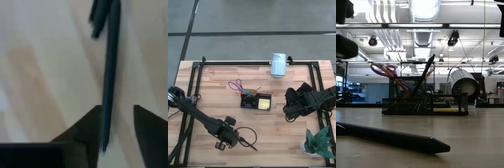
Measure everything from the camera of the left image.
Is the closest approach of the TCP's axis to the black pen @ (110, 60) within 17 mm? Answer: No.
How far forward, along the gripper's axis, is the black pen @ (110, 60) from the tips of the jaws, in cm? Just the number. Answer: 3.5
